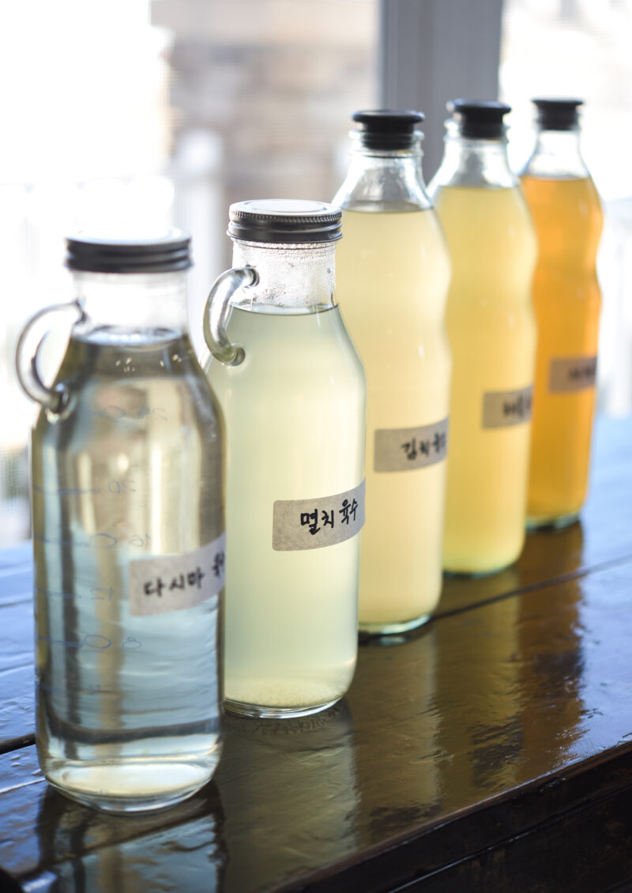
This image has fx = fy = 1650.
Work out how far the bottle base located at <129, 782> is from the camera's viewpoint. Use millimeters. A rough figure will do. Answer in a sentence.

The distance between the lens and the bottle base located at <129, 782> is 744 mm.

Which of the two, the amber liquid located at <562, 340> or the black bottle cap located at <129, 254>, is further from the camera? Answer in a sentence.

Seen from the camera, of the amber liquid located at <562, 340> and the black bottle cap located at <129, 254> the further one is the amber liquid.

depth of the bottle neck located at <131, 304>
Use millimeters. A rough figure will do. Answer in a sentence.

The bottle neck located at <131, 304> sits 719 mm from the camera.

What distance is there between the amber liquid located at <562, 340> and the surface at <328, 390> in millimeters? A rough figure will do. Answer in a sentence.

From the amber liquid located at <562, 340> to the surface at <328, 390> it is 319 mm.

Under 700 mm from the camera, the surface at <532, 553>? Reply YES or NO.

NO

Between the surface at <328, 390> and the surface at <23, 609>, which is at greater depth? Answer in a sentence.

Of the surface at <328, 390> and the surface at <23, 609>, the one sitting further away is the surface at <23, 609>.

What's the distance to the clear glass bottle located at <124, 534> from the camera position in millimeters? A rough figure will do. Answer in a sentence.

The distance from the camera to the clear glass bottle located at <124, 534> is 723 mm.

Quick one: depth of the surface at <152, 427> in millimeters? A rough figure will do. Answer in a sentence.

The distance between the lens and the surface at <152, 427> is 714 mm.

